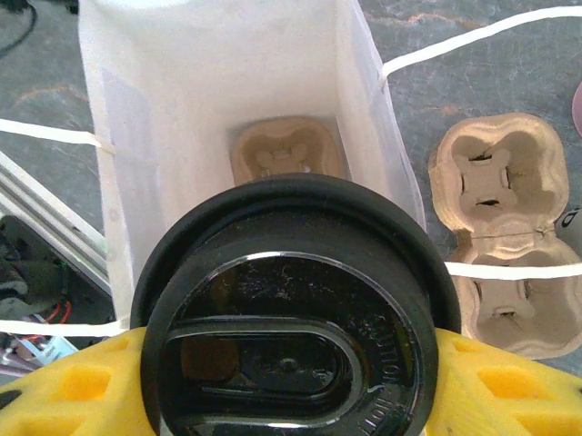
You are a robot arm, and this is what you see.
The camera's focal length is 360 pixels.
Question: Does the brown pulp cup carrier at 496,167 lie closer than 27 inches to the tips of the claw? True or false?
Answer: True

